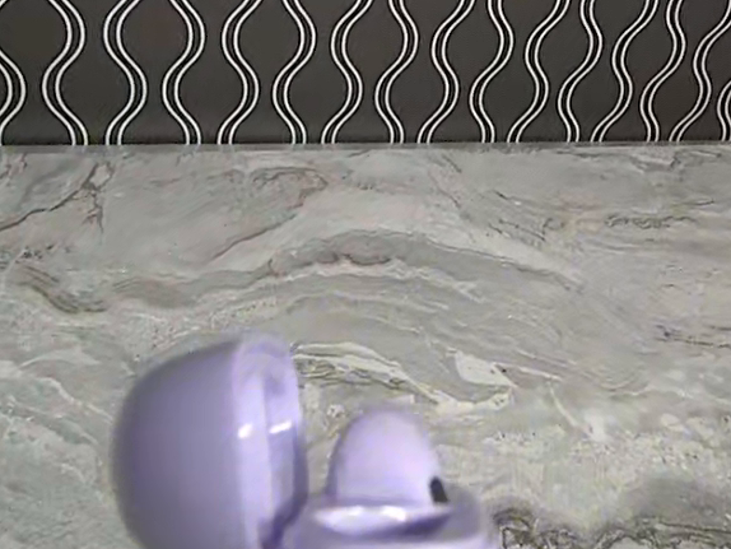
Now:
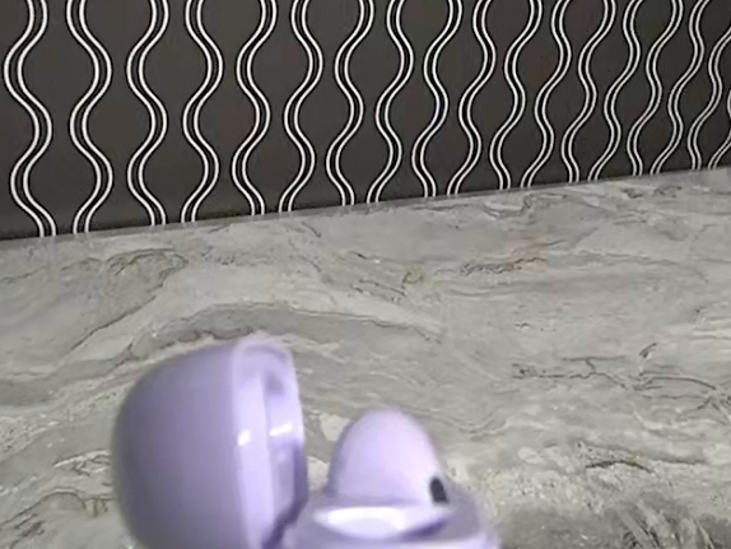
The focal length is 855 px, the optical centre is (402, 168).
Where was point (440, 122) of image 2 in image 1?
[591, 64]
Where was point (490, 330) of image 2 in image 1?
[633, 287]
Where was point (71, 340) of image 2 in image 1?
[214, 249]
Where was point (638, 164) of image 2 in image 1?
out of view
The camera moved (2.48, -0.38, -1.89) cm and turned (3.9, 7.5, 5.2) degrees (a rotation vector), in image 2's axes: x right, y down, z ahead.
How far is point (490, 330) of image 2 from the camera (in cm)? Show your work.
In image 1: (633, 287)
Lens distortion: small, but non-square pixels can throw off triangulation
Estimated depth ≈ 60.2 cm
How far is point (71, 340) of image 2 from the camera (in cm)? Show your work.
In image 1: (214, 249)
Lens distortion: small, but non-square pixels can throw off triangulation
Estimated depth ≈ 52.8 cm
